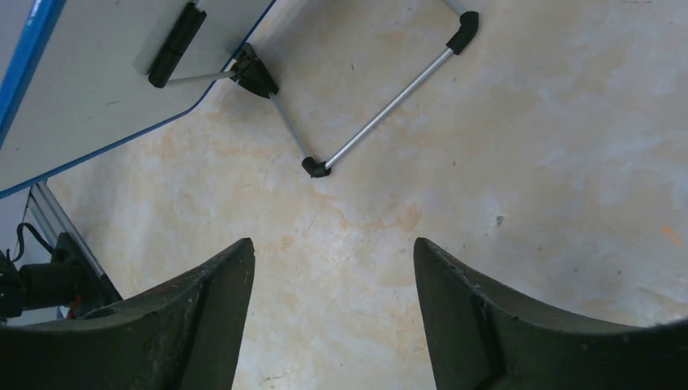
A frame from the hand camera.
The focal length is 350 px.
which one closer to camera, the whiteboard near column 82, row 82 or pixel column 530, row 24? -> whiteboard near column 82, row 82
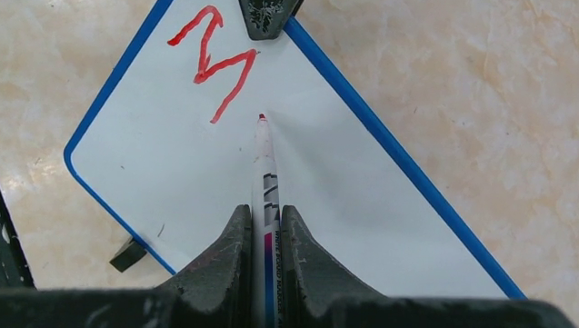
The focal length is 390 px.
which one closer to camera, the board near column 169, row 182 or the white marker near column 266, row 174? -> white marker
